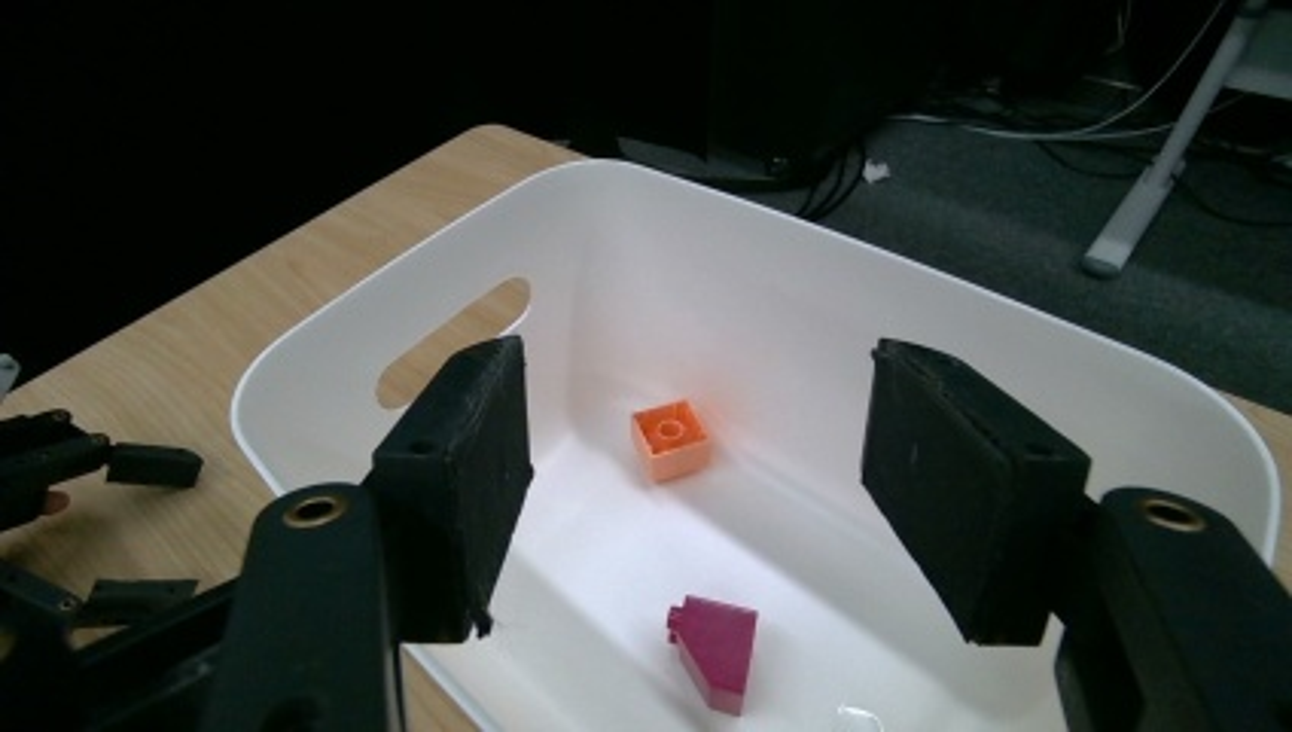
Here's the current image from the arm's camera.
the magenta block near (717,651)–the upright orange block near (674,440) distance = 10.6 cm
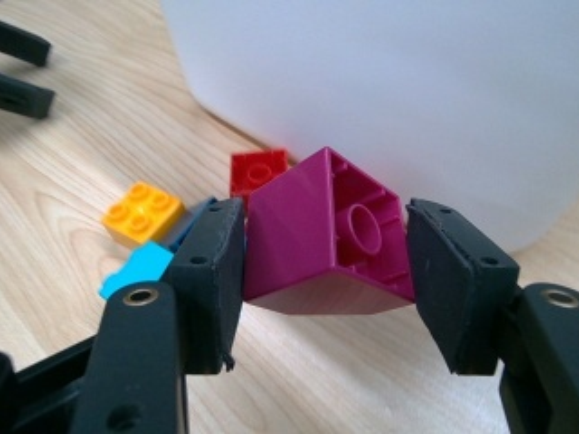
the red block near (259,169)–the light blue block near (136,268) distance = 8.4 cm
